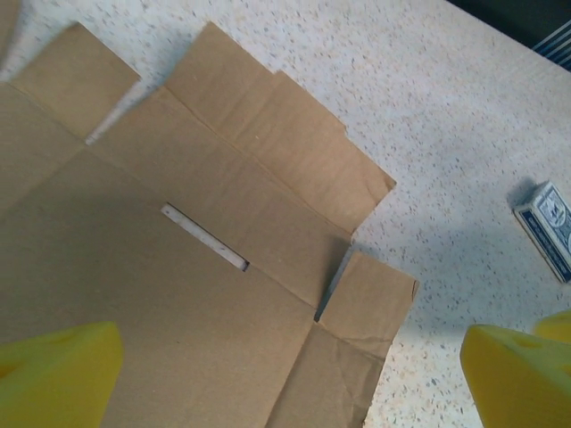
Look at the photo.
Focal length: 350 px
If the camera pans right, will the blue box at (x=546, y=227) drift toward the middle of the frame? Answer: yes
If the camera had to face the blue box at (x=546, y=227) squarely, which way would it rotate, right or left? Answer: right
